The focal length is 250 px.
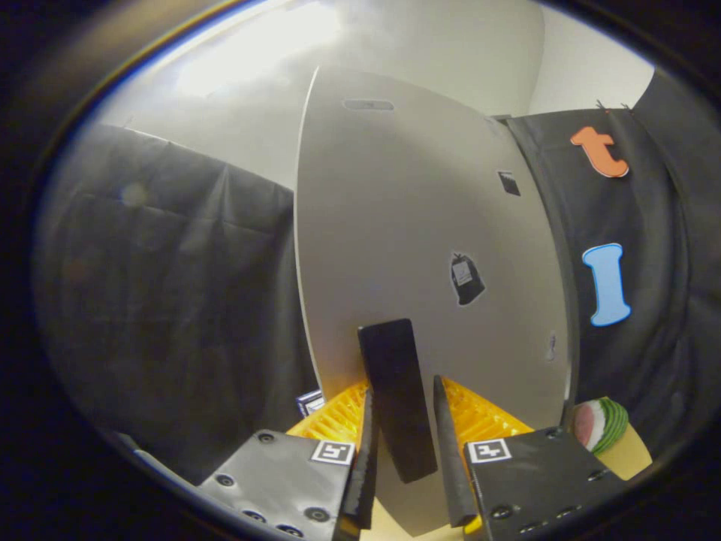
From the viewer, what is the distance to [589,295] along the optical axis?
510mm

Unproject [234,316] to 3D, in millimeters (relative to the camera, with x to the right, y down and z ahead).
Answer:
(-438, 170, 752)

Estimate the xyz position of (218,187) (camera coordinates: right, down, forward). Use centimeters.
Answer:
(-55.4, -35.4, 77.2)

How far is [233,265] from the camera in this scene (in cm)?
79.8

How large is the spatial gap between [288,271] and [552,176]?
1092 mm

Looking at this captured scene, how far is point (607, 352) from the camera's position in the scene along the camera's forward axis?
17.29 inches

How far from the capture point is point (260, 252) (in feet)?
3.010

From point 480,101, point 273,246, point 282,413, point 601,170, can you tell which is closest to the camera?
point 601,170

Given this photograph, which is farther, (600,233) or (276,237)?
(276,237)

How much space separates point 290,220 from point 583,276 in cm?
118.9

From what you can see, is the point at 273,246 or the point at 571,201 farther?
the point at 273,246

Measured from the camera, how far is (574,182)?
526 millimetres

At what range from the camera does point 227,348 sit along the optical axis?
2.259ft

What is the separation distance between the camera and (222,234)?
77.6 cm

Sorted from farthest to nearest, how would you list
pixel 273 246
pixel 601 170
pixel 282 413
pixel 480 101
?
pixel 480 101
pixel 273 246
pixel 282 413
pixel 601 170

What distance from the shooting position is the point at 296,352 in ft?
3.057

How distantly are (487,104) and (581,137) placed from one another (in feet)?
4.671

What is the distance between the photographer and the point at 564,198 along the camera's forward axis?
560 millimetres

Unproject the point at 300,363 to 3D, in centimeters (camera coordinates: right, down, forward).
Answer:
(-26.2, 42.3, 92.1)

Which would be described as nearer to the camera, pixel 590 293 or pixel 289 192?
pixel 590 293

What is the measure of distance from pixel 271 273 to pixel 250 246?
14.7cm

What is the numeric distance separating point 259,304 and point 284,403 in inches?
17.17

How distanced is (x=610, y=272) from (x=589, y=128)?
619mm
